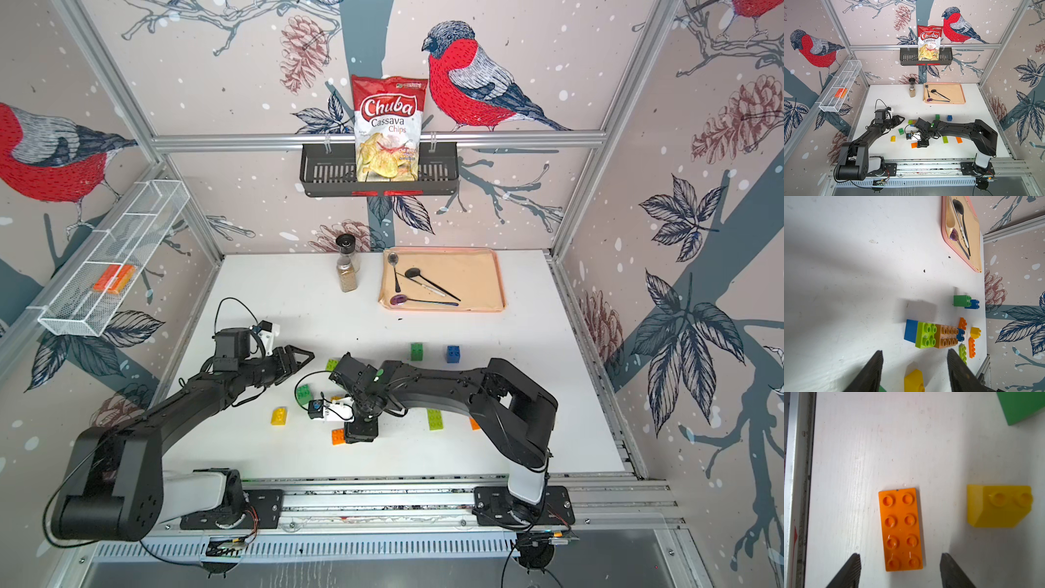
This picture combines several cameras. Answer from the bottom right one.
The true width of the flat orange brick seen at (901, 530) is 3.2cm.
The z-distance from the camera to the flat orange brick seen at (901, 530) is 12.1cm.
